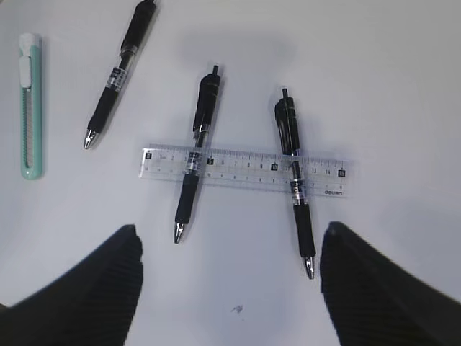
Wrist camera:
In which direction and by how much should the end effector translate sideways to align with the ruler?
16 mm to the right
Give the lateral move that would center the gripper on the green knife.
163 mm to the left
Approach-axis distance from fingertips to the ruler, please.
143 mm
